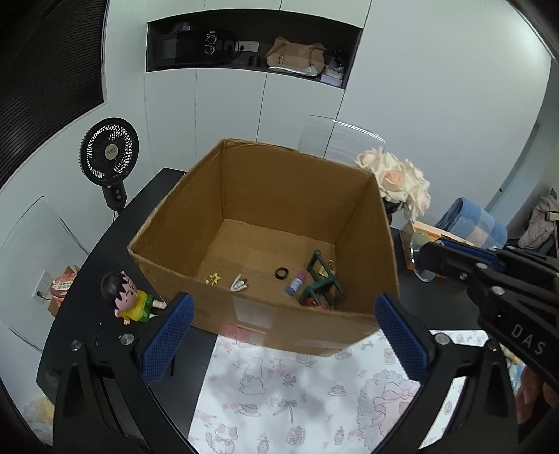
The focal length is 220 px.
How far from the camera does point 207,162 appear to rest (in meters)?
0.331

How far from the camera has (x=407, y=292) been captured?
1.537 ft

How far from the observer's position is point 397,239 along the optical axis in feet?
1.945

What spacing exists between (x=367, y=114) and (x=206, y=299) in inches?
47.30

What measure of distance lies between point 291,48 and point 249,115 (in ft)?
1.853

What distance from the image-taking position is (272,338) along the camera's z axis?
283 mm

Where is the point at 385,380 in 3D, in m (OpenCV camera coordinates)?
(0.201, 0.300, 0.316)

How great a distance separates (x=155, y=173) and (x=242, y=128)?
0.899m

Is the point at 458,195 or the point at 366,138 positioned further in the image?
the point at 458,195

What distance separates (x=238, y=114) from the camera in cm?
111.6

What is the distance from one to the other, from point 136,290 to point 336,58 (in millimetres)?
1333

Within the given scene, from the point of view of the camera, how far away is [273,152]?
14.43 inches

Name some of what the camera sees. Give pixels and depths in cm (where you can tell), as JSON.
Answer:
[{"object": "green toy chair", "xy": [319, 285], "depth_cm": 36.4}, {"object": "open cardboard box", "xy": [265, 318], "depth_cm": 21.3}, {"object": "cartoon figurine", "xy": [129, 297], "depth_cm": 27.0}, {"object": "patterned mat", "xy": [297, 395], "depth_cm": 28.8}, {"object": "black ring", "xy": [282, 272]}, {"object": "fan", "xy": [109, 149], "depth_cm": 47.6}]

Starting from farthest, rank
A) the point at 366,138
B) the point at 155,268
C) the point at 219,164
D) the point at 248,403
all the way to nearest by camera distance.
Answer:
the point at 366,138 > the point at 219,164 > the point at 248,403 > the point at 155,268

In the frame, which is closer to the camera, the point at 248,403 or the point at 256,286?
the point at 248,403

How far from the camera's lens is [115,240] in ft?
1.362

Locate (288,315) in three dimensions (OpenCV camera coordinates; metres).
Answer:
(0.003, 0.082, 0.195)

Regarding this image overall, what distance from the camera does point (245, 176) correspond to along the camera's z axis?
1.348 feet
